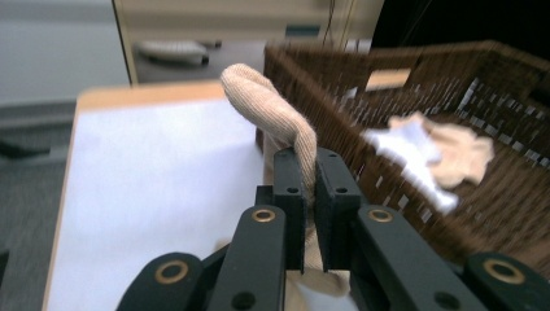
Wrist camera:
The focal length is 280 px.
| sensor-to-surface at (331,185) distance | 0.08 m |
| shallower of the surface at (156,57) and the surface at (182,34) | the surface at (182,34) |
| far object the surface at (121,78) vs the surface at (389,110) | the surface at (121,78) |
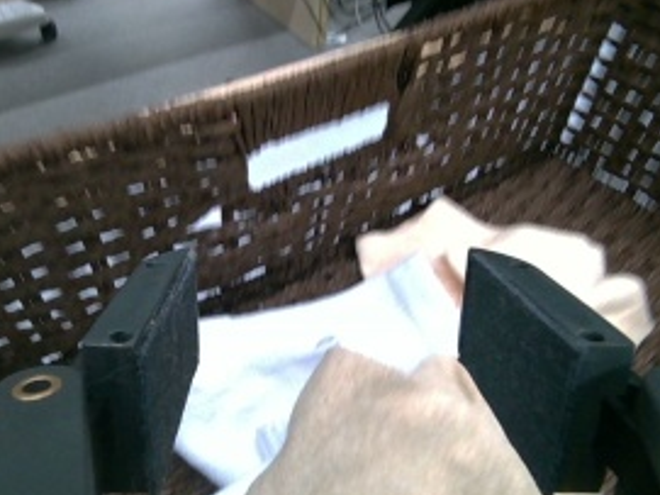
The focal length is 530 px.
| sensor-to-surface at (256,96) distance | 0.20 m |
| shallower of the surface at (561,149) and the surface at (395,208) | the surface at (395,208) |
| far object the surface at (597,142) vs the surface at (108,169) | the surface at (597,142) |
